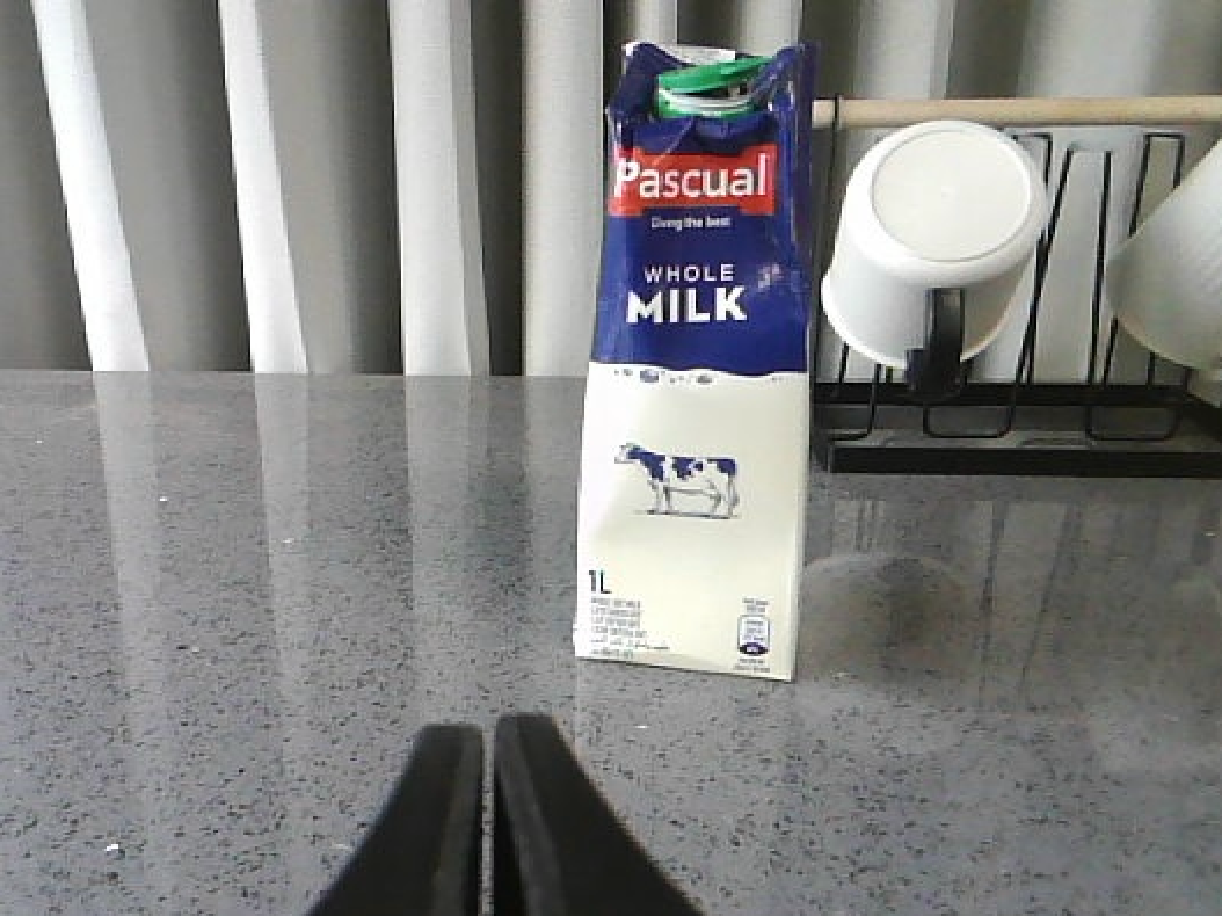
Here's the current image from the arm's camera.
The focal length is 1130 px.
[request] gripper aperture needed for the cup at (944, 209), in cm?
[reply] 8.6
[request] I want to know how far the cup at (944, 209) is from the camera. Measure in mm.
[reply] 517
